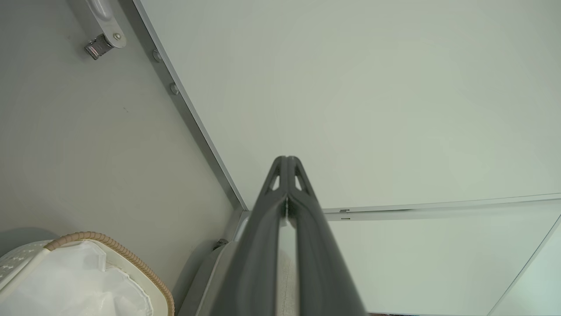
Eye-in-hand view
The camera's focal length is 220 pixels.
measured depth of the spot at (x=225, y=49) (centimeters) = 53.8
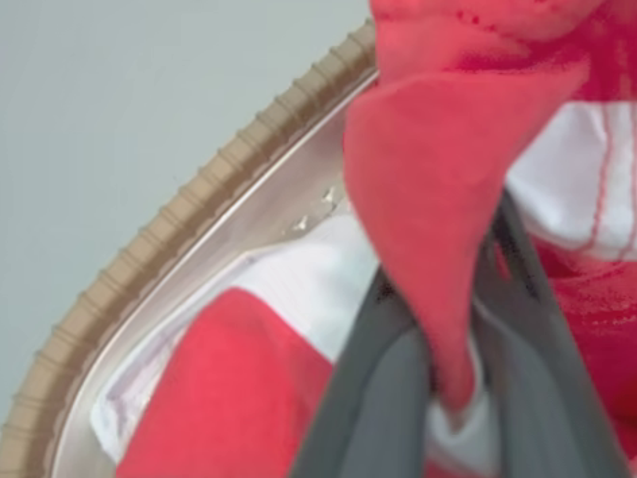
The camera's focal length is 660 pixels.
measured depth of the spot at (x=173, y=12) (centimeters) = 34.0
